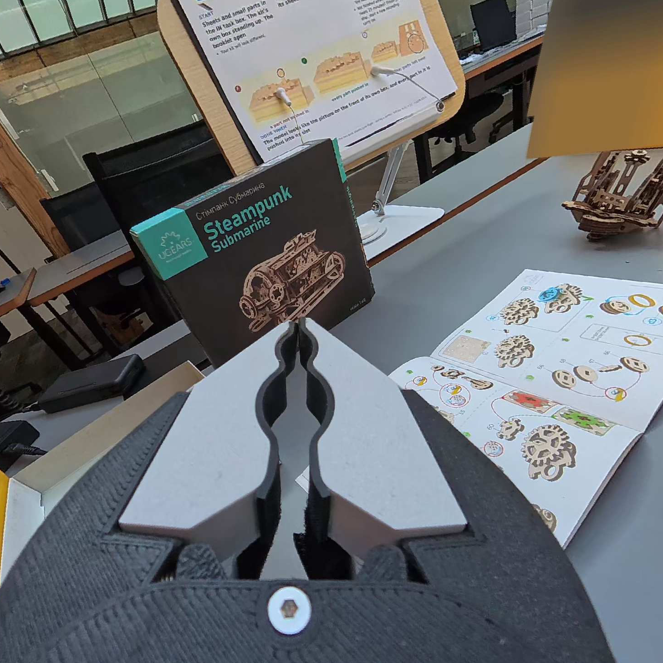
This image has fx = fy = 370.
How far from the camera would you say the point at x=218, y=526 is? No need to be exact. 6 cm
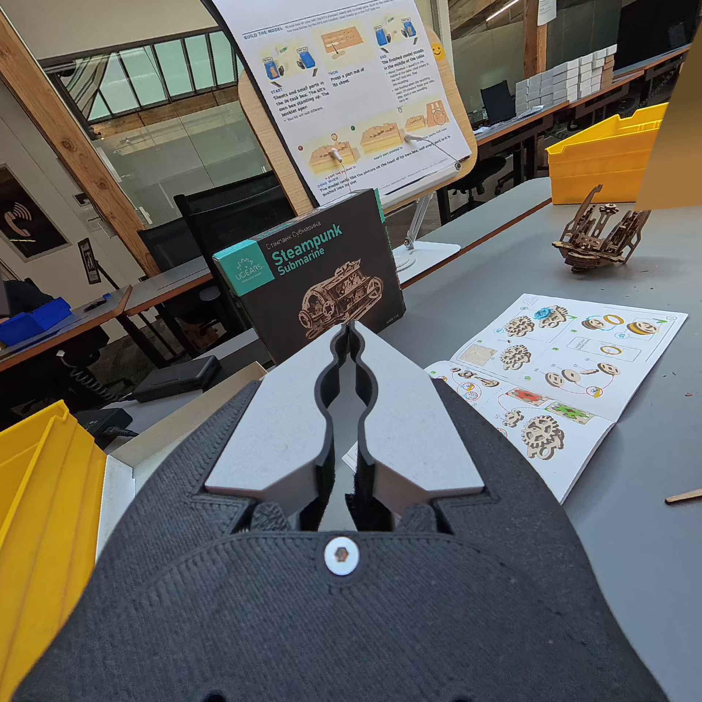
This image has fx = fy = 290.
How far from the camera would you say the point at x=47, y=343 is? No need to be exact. 126 cm
